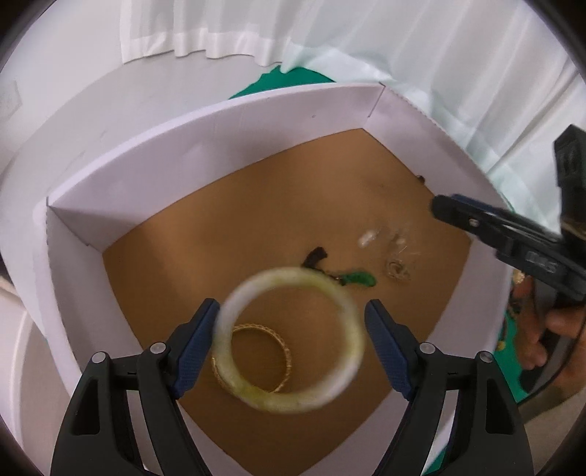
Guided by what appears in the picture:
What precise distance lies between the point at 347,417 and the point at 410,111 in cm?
41.9

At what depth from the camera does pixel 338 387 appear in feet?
0.30

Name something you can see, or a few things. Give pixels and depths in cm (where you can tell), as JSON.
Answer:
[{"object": "gold bangle", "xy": [257, 327]}, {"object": "pale jade bangle", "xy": [293, 403]}, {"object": "white box", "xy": [205, 147], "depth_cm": 19.5}]

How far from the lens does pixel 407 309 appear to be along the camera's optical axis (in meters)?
0.22

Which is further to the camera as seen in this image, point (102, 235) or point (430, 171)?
point (430, 171)

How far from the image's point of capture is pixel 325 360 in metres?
0.18

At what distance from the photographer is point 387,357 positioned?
0.08m

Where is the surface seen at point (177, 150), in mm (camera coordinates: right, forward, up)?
(-103, 174, 84)

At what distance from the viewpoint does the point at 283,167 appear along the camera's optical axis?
27.6 cm

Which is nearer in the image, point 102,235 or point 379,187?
point 102,235

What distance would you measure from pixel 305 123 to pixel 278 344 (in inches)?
10.37

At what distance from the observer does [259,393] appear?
8.7cm

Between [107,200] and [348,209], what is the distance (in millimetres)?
263

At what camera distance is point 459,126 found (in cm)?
37.5

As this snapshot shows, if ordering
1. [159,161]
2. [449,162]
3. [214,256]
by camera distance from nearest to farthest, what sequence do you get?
[159,161]
[214,256]
[449,162]

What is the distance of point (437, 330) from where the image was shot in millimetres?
214

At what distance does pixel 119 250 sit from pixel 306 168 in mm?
245

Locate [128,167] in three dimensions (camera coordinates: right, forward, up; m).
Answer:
(-0.138, 0.146, 0.063)
